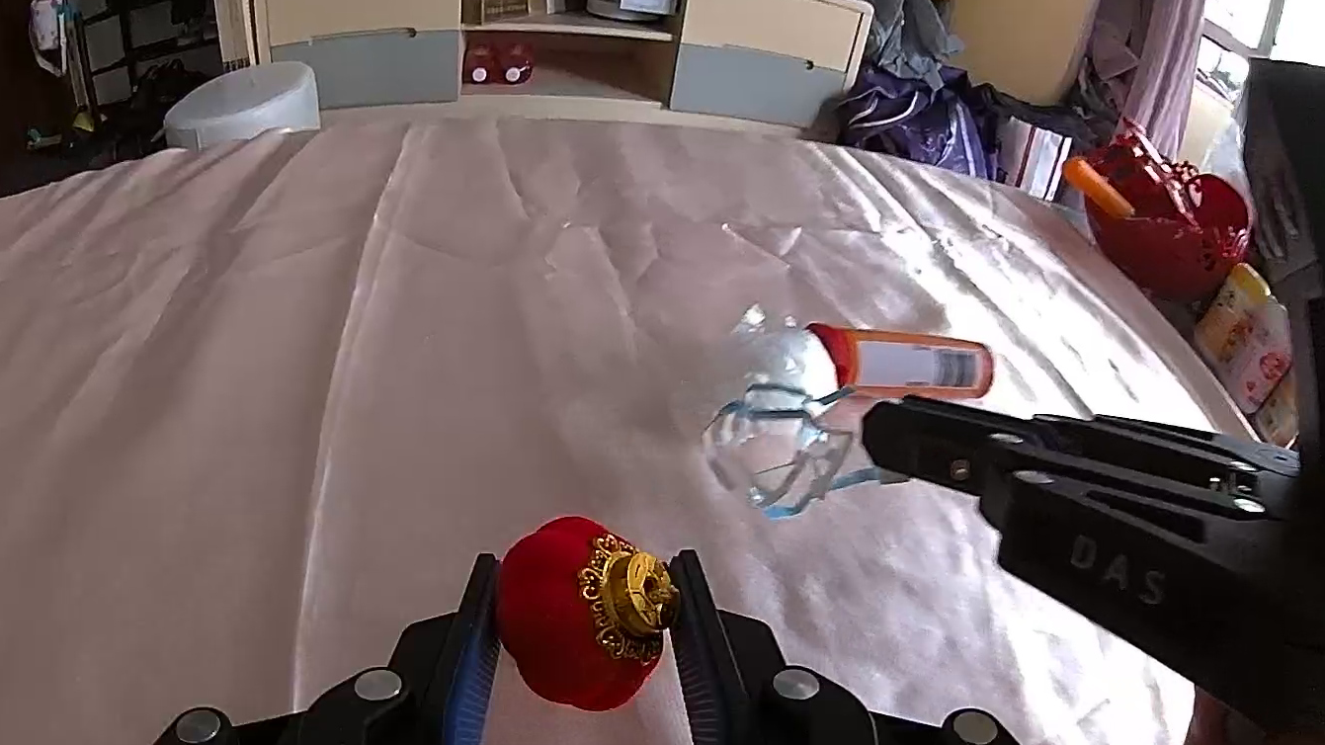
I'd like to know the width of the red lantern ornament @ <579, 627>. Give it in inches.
Just about 1.1 inches.
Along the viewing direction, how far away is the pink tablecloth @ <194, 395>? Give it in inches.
Maybe 7.9 inches.
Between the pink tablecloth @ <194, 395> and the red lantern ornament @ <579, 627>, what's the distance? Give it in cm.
It comes to 19.0 centimetres.
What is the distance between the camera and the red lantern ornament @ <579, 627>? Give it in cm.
I'd estimate 9.5 centimetres.
